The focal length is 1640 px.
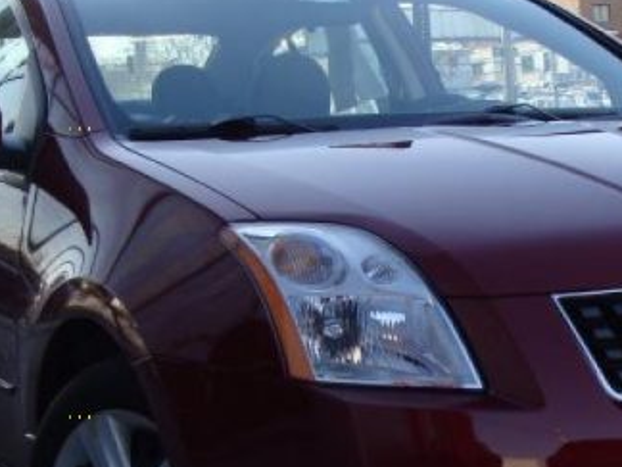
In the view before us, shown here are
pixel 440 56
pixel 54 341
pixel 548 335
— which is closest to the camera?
pixel 548 335

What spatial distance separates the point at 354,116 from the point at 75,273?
0.87 m

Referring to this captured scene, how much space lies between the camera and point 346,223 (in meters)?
3.11

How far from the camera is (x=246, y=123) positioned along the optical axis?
390cm

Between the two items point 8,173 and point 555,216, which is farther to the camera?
point 8,173

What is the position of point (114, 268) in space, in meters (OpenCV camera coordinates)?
(-0.41, 0.07, 3.45)

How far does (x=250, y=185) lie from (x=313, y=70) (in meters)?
1.01

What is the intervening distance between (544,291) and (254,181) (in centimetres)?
68

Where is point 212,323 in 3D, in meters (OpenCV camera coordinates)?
(-0.19, 0.17, 3.13)

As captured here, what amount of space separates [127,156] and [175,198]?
0.34m

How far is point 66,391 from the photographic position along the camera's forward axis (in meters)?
3.62

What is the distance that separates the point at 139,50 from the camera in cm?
416

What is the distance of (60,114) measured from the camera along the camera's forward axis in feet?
13.1

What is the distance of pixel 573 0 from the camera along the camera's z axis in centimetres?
7296

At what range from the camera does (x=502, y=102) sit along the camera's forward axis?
169 inches

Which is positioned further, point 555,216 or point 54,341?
point 54,341

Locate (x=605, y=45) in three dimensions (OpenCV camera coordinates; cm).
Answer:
(87, -56, 483)

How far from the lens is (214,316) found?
10.3ft

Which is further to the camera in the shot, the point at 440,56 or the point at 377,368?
the point at 440,56

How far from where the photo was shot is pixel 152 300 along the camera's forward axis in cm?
329

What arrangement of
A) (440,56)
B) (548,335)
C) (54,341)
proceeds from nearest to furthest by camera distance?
(548,335) → (54,341) → (440,56)

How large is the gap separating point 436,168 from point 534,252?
47 centimetres

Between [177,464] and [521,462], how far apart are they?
2.35 ft
